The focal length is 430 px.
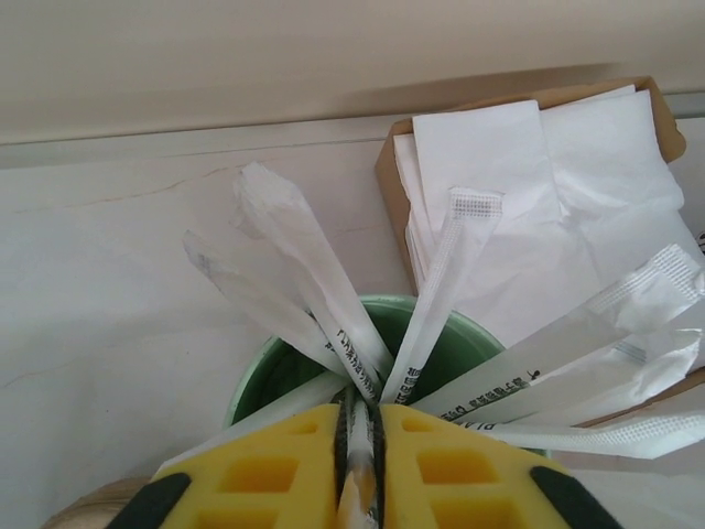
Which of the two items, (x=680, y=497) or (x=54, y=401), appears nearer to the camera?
(x=54, y=401)

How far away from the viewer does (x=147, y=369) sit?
27.2cm

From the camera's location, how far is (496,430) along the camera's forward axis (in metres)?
0.119

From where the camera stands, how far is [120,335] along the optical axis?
0.901ft

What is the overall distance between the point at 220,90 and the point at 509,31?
0.653 feet

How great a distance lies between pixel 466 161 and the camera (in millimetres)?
280

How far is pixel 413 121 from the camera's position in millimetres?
275

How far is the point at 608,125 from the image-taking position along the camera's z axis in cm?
30.9

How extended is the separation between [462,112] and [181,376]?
248 millimetres

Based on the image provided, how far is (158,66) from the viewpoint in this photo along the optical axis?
0.263 metres

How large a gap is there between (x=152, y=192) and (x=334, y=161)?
13.1cm

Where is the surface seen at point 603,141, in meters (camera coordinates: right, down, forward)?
(0.179, -0.087, 0.307)

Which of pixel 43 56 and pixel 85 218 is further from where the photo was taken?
pixel 85 218

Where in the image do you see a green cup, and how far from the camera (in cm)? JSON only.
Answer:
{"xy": [455, 352], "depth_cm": 16.5}

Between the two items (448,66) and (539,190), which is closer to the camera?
(539,190)

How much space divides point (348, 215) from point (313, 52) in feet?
0.362

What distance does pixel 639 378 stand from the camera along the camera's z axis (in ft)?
0.339

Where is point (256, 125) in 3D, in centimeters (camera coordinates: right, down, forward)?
(-7.7, -11.0, 34.3)
